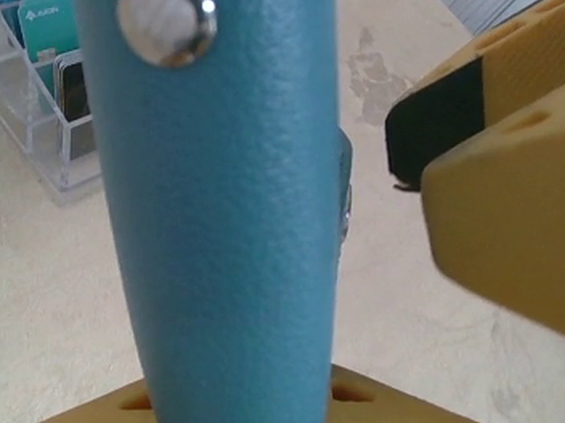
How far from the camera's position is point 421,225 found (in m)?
0.445

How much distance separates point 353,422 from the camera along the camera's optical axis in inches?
2.94

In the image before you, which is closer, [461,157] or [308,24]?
[308,24]

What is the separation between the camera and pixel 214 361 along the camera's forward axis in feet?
0.154

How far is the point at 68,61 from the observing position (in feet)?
0.936

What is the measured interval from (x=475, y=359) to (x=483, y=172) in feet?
1.173

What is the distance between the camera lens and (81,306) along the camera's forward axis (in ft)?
0.946

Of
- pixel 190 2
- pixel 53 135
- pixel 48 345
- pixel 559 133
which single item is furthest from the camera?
pixel 53 135

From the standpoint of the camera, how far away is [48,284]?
0.937ft

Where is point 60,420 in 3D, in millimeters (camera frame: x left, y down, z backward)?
(27, 25, -75)

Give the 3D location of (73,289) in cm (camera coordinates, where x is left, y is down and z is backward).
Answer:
(9.8, 3.7, -29.0)

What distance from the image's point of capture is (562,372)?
0.440 metres

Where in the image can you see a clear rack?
(28, 100)

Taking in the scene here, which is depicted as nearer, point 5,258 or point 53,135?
point 5,258

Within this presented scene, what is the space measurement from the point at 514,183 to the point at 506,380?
0.373 meters

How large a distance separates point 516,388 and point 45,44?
0.344 metres

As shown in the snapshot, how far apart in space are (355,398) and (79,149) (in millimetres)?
263

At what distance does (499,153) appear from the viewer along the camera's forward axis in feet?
0.231
